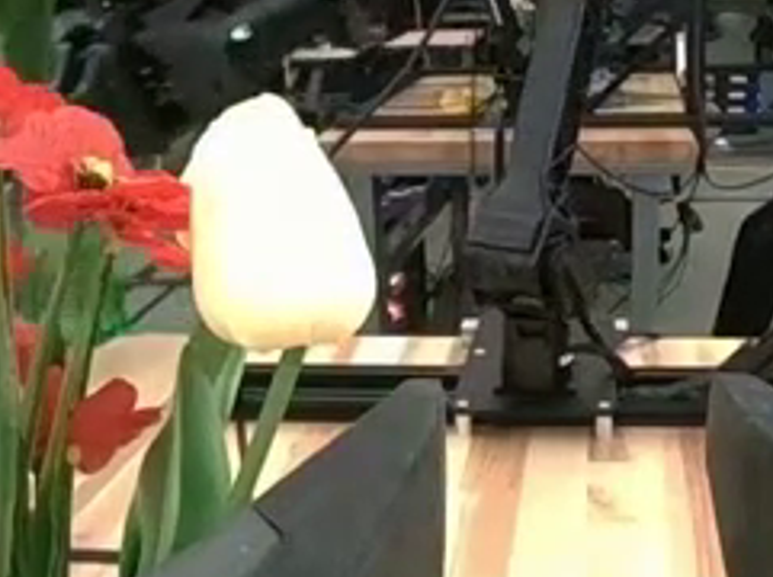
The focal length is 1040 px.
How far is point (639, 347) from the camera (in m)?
0.938
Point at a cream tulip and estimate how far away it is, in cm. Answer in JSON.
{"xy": [280, 251], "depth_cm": 20.0}
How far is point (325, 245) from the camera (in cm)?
20.4
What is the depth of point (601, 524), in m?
0.665
